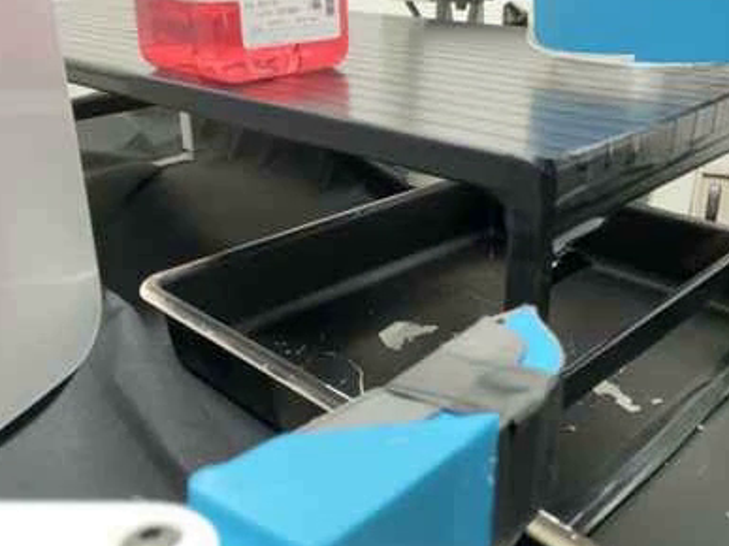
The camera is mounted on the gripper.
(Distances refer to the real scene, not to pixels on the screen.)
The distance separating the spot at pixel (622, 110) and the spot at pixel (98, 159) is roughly 0.611 m.
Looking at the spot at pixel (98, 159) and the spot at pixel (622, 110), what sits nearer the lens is the spot at pixel (622, 110).
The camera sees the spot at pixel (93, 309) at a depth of 0.423 m.
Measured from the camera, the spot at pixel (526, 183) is 0.229 m away.
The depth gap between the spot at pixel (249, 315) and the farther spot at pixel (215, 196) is 0.219 m.
